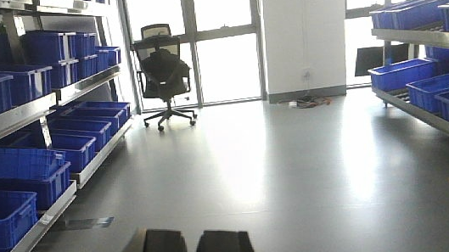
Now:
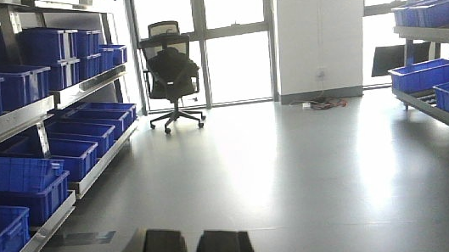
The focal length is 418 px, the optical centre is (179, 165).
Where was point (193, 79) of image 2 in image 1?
[185, 79]
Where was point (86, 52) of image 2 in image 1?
[83, 53]
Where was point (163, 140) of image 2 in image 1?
[156, 137]
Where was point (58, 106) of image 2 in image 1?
[59, 103]
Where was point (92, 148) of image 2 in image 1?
[91, 143]
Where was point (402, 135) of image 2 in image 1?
[382, 130]
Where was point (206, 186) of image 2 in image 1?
[197, 177]
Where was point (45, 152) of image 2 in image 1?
[48, 145]
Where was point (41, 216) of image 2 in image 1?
[46, 201]
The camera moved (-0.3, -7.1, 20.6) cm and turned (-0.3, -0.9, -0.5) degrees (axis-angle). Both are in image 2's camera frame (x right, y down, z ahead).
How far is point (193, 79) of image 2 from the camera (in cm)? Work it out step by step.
In image 1: (185, 79)
Lens distortion: small
Without the rotation = (185, 79) rotated by (0.3, 0.9, 0.5) degrees = (192, 77)
Shift in y = 77 - 79 = -2 px, too small to triangulate
Estimated depth ≈ 424.6 cm
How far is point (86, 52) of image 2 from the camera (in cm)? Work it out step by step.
In image 1: (83, 53)
Lens distortion: small
Without the rotation = (83, 53) rotated by (0.3, 0.9, 0.5) degrees = (91, 50)
Shift in x = 91 - 86 = 5 px, too small to triangulate
Estimated depth ≈ 272.2 cm
